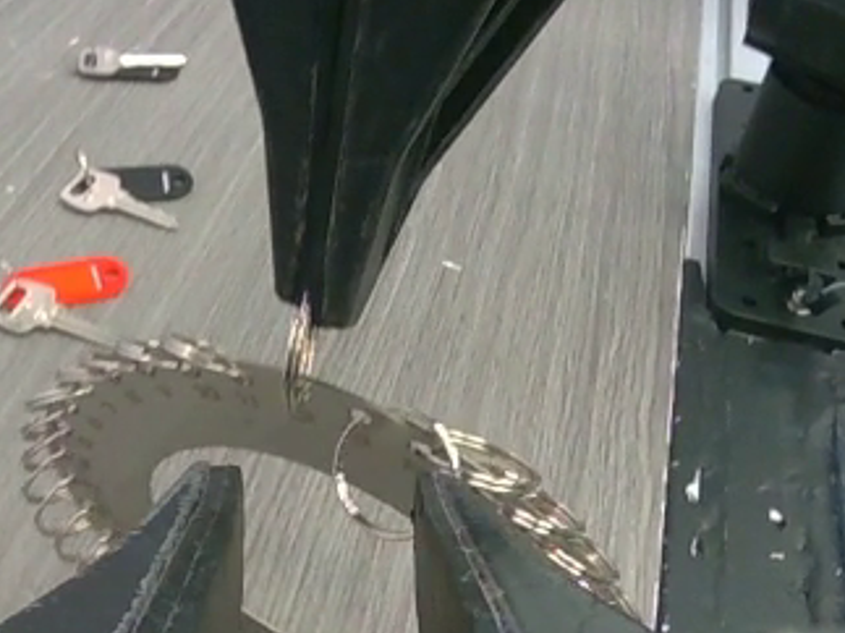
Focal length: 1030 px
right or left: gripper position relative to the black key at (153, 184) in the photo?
Right.
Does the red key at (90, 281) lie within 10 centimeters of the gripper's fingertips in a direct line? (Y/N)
N.
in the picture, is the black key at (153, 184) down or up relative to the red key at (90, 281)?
Up.
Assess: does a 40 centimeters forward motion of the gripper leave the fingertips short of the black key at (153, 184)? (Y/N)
N.
